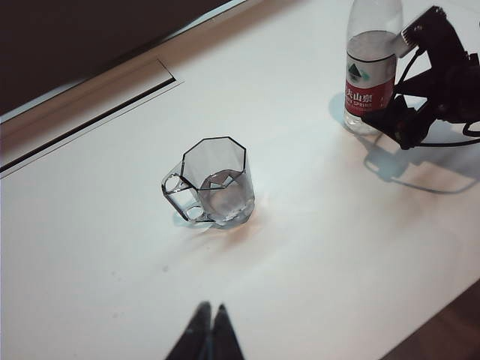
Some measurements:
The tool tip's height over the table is 304 mm.
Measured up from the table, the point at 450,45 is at 155 mm.
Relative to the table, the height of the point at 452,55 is 147 mm.
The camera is 400 mm above the table.
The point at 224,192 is 96 mm above the table.
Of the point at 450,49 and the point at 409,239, the point at 450,49 is higher.
